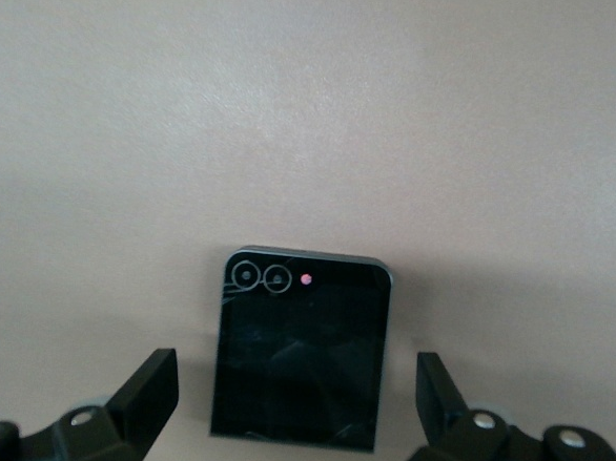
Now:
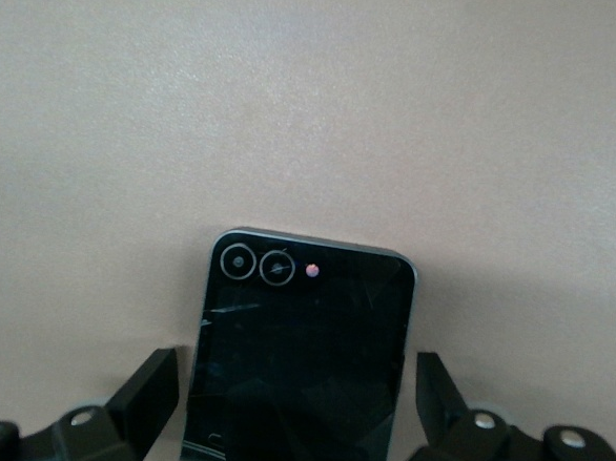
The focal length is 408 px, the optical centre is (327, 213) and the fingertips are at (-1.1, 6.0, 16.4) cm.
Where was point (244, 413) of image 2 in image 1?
[260, 395]
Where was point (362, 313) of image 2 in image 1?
[348, 313]
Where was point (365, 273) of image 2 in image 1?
[349, 279]
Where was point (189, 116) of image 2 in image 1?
[201, 157]
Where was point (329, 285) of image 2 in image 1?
[320, 290]
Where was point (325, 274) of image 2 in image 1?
[317, 282]
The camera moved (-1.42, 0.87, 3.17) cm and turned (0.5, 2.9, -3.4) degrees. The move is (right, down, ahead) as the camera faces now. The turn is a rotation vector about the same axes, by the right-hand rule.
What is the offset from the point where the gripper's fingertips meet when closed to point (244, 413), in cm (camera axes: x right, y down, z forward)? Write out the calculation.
Same point in image 1: (260, 395)
Lens distortion: small
With the camera's turn undone = (260, 395) rotated by (-0.5, -2.9, 3.4) degrees = (227, 396)
Shift in x = 227 - 244 = -17 px
Pixels from centre = 227 - 327 = -100 px
Depth = (focal length * move right - pixels from centre * move ahead) / shift = (408 * (-1.42) - (-100) * 3.17) / (-17) = (-579.36 - (-317)) / (-17) = -262.36 / (-17) = 15.4 cm
Right of the camera = (x - centre x) * depth / focal length = (244 - 327) * 15.4 / 408 = -3.1 cm
Down from the camera = (y - centre y) * depth / focal length = (413 - 213) * 15.4 / 408 = 7.5 cm
From the fingertips = (right, down, depth) - fingertips = (-3.1, 7.5, 15.4) - (-1.1, 6.0, 16.4) = (-2.0, 1.5, -1.0) cm
Between the fingers? maybe
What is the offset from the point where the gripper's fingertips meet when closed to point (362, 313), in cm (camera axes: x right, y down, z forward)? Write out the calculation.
Same point in image 1: (348, 313)
Lens distortion: small
With the camera's turn undone = (348, 313) rotated by (-0.5, -2.9, 3.4) degrees = (321, 317)
Shift in x = 321 - 362 = -41 px
Pixels from centre = 321 - 327 = -6 px
Depth = (focal length * move right - pixels from centre * move ahead) / shift = (408 * (-1.42) - (-6) * 3.17) / (-41) = (-579.36 - (-19.02)) / (-41) = -560.34 / (-41) = 13.7 cm
Right of the camera = (x - centre x) * depth / focal length = (362 - 327) * 13.7 / 408 = 1.2 cm
Down from the camera = (y - centre y) * depth / focal length = (313 - 213) * 13.7 / 408 = 3.4 cm
From the fingertips = (right, down, depth) - fingertips = (1.2, 3.4, 13.7) - (-1.1, 6.0, 16.4) = (2.3, -2.6, -2.7) cm
Between the fingers? no
